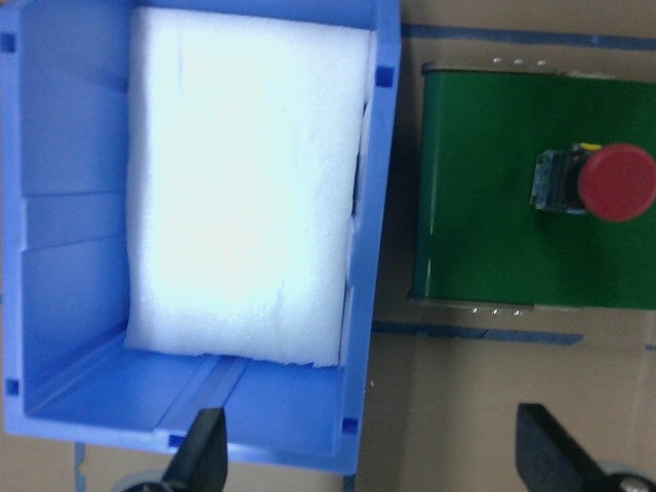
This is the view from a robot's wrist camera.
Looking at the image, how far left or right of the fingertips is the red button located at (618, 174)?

Roughly 123 mm right.

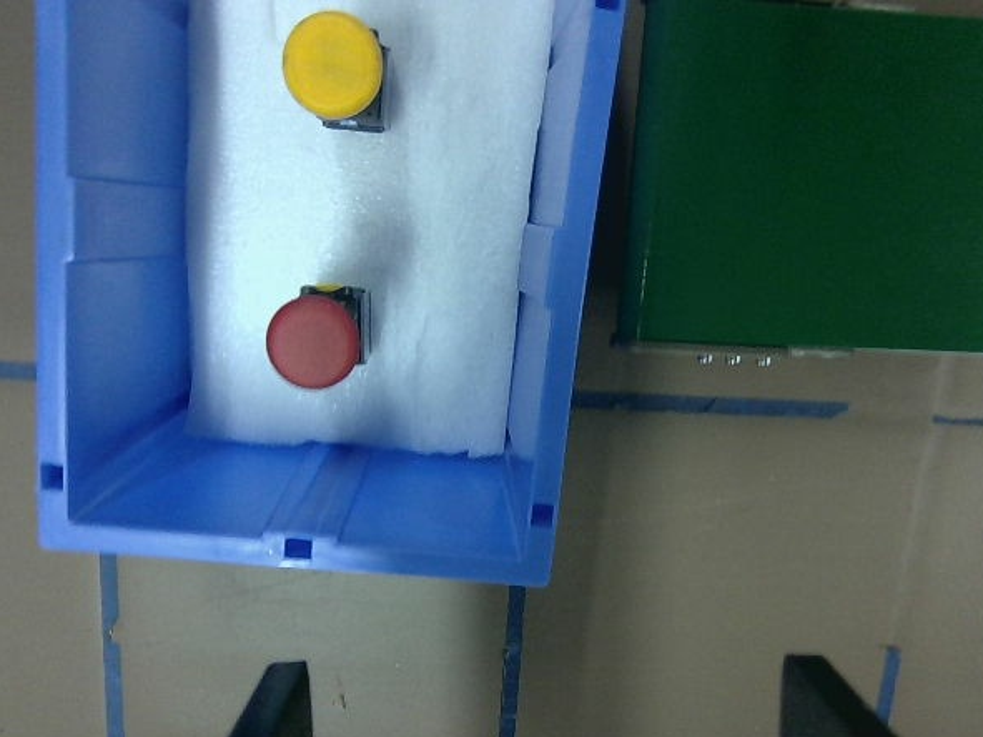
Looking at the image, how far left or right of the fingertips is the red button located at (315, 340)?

Roughly 81 mm left.

